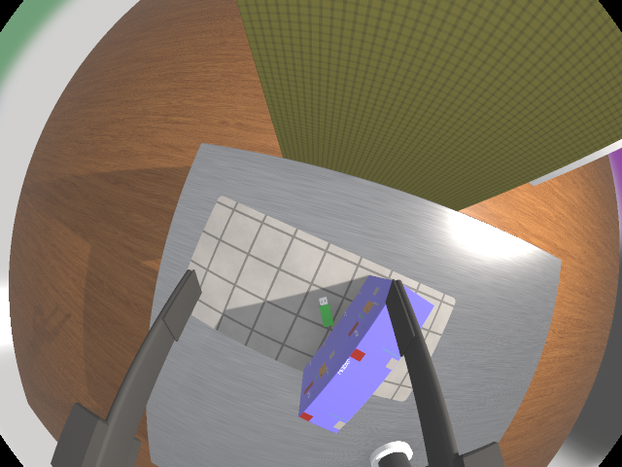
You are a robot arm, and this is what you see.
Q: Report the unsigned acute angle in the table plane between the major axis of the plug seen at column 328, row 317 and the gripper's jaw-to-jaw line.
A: 75 deg.
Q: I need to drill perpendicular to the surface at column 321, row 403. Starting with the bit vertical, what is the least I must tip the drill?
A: 0 deg.
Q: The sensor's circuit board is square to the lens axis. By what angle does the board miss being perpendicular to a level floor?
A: 83 deg.
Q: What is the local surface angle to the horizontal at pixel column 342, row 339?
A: 90 deg.
